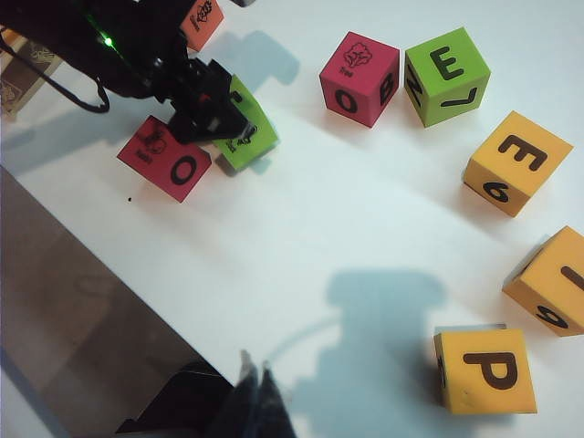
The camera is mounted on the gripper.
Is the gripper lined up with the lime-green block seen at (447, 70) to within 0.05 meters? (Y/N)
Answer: N.
